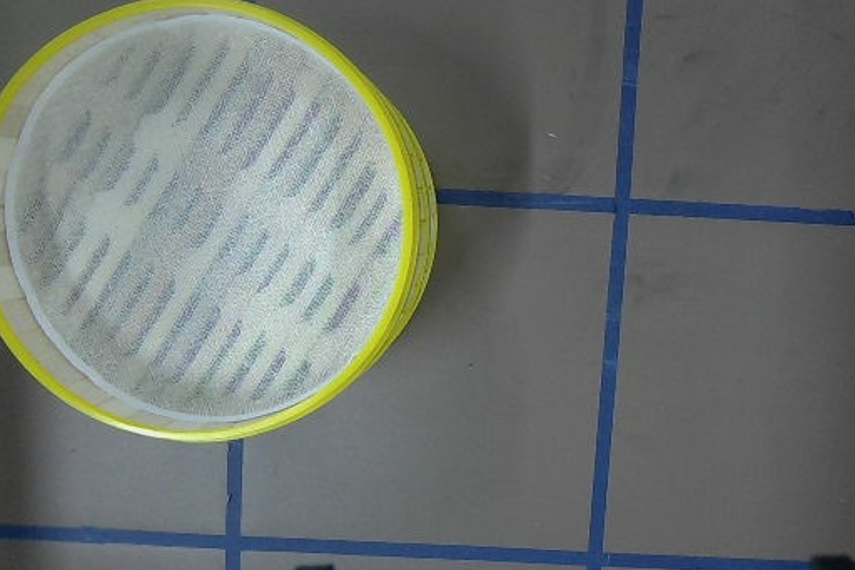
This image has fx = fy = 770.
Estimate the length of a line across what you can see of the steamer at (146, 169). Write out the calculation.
Real size ≈ 21.3 cm
Edge pixels: (37, 52), (348, 385)
Apparent size = √((348 - 37)² + (385 - 52)²) = 456 px
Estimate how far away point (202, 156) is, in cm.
40.2
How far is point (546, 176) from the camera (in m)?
0.49
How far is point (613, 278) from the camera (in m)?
0.50
